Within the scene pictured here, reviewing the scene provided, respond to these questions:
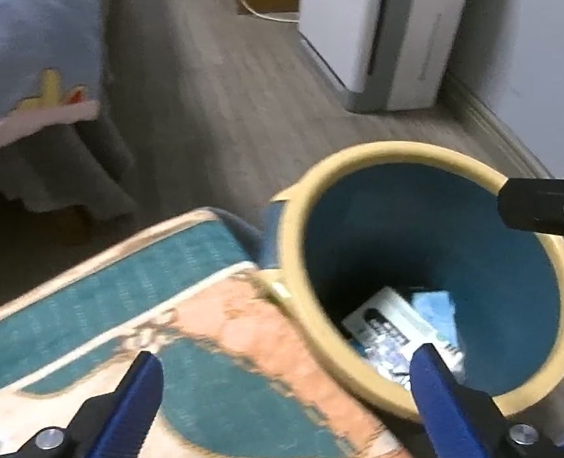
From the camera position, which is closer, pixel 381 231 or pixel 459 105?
pixel 381 231

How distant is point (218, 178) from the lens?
70.7 centimetres

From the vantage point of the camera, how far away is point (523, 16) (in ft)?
2.032

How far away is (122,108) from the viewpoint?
843 millimetres

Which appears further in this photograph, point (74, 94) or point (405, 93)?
point (405, 93)

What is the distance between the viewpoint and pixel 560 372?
22.4cm

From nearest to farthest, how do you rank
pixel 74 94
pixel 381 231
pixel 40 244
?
pixel 74 94 < pixel 381 231 < pixel 40 244

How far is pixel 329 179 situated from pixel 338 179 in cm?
1.4

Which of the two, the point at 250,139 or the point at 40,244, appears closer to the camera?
the point at 40,244

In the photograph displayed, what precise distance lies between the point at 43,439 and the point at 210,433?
0.592 feet

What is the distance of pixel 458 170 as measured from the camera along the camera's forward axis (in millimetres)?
364

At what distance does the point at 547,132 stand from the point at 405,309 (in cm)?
52.3

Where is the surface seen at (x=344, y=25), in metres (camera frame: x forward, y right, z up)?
(0.784, 0.130, 0.437)

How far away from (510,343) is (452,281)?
0.113 metres

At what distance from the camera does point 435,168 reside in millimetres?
371

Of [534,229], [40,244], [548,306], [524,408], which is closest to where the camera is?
[534,229]

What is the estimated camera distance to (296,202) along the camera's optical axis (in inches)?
12.11

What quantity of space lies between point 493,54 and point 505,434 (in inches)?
35.10

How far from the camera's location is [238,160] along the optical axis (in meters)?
0.739

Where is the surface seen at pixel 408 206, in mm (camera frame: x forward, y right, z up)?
(402, 130, 23)

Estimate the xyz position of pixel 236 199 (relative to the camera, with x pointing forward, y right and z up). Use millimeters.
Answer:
(676, -75, 49)

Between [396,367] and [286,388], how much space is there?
0.603ft

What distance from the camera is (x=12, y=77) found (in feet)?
0.974
